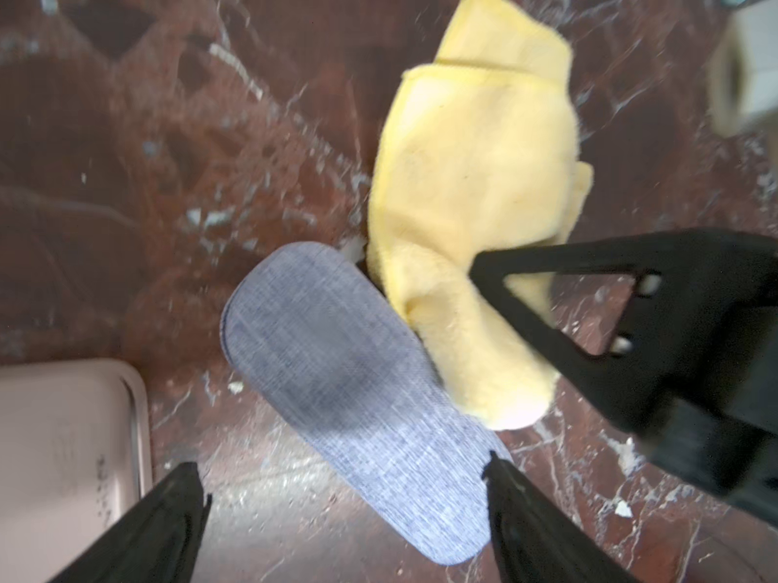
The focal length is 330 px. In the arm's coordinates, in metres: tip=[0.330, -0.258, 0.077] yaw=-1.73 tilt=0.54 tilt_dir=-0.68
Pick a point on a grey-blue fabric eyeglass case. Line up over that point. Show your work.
Grey-blue fabric eyeglass case: at (342, 381)
Where the gripper would land: (314, 424)
Gap right in the picture ~ 0.010 m
Gap up in the picture ~ 0.017 m
Picture right, in the arm's axes = (cos(yaw), sin(yaw)) = (cos(-1.73), sin(-1.73)) = (-0.159, -0.987)
Picture up, in the arm's axes = (-sin(yaw), cos(yaw)) = (0.987, -0.159)
Move = gap right * picture right + gap up * picture up = 0.010 * (-0.159, -0.987) + 0.017 * (0.987, -0.159) = (0.015, -0.013) m
Goal = tip + move = (0.330, -0.258) + (0.015, -0.013) = (0.345, -0.271) m
Distance to move = sqrt(0.015**2 + (-0.013)**2) = 0.01985 m
Already lined up (within 0.02 m)? 0.01985 < 0.02, so yes
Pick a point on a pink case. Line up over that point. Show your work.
Pink case: at (2, 458)
Where the gripper would land: (314, 424)
Gap right in the picture ~ -0.101 m
Gap up in the picture ~ 0.001 m
Picture right, in the arm's axes = (cos(yaw), sin(yaw)) = (cos(-1.73), sin(-1.73)) = (-0.159, -0.987)
Picture up, in the arm's axes = (-sin(yaw), cos(yaw)) = (0.987, -0.159)
Move = gap right * picture right + gap up * picture up = -0.101 * (-0.159, -0.987) + 0.001 * (0.987, -0.159) = (0.017, 0.100) m
Goal = tip + move = (0.330, -0.258) + (0.017, 0.100) = (0.347, -0.158) m
Distance to move = sqrt(0.017**2 + 0.100**2) = 0.101 m
Already lined up (within 0.02 m)? 0.101 >= 0.02, so no
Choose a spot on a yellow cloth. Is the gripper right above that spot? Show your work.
Yellow cloth: at (474, 177)
Where the gripper would land: (314, 424)
Gap right in the picture ~ 0.071 m
Gap up in the picture ~ 0.099 m
Picture right, in the arm's axes = (cos(yaw), sin(yaw)) = (cos(-1.73), sin(-1.73)) = (-0.159, -0.987)
Picture up, in the arm's axes = (-sin(yaw), cos(yaw)) = (0.987, -0.159)
Move = gap right * picture right + gap up * picture up = 0.071 * (-0.159, -0.987) + 0.099 * (0.987, -0.159) = (0.086, -0.086) m
Goal = tip + move = (0.330, -0.258) + (0.086, -0.086) = (0.416, -0.344) m
Distance to move = sqrt(0.086**2 + (-0.086)**2) = 0.122 m
Lined up (within 0.02 m)? 0.122 >= 0.02, so no
